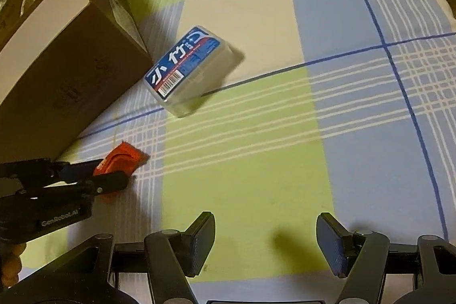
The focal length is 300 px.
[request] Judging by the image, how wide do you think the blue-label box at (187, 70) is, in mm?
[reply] 85 millimetres, roughly.
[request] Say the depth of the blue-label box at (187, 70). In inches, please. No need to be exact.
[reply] Estimated at 11 inches.
